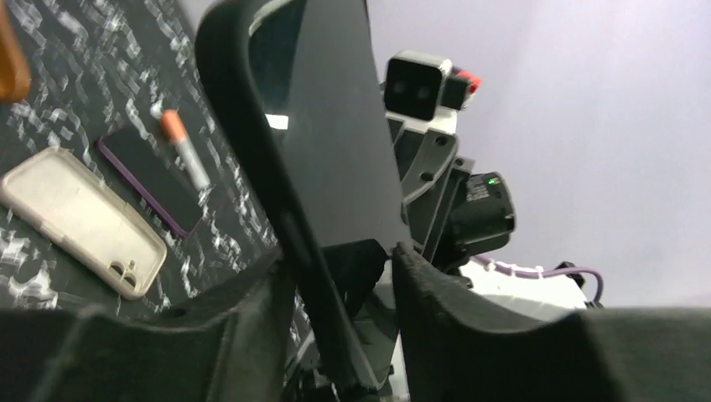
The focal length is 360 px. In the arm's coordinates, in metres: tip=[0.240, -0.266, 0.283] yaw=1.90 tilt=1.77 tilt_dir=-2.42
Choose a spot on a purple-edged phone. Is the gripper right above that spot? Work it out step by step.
Purple-edged phone: pixel (151, 180)
Going straight down, the gripper lands: left of the image
Gap right in the image ≈ -0.042 m (as if seen from straight overhead; perspective puts the point's pixel right of the landing spot)
Gap up in the image ≈ 0.280 m
Image right, in the arm's axes = (cos(yaw), sin(yaw)) = (cos(1.90), sin(1.90)) = (-0.323, 0.946)
Image up, in the arm's axes = (-sin(yaw), cos(yaw)) = (-0.946, -0.323)
Move = gap right × image right + gap up × image up = -0.042 × (-0.323, 0.946) + 0.280 × (-0.946, -0.323) = (-0.251, -0.130) m
Goal = tip + move = (0.240, -0.266) + (-0.251, -0.130) = (-0.011, -0.396) m
Length of the move = √((-0.251)² + (-0.130)²) = 0.283 m
Lined up (within 0.02 m)? 0.283 ≥ 0.02, so no
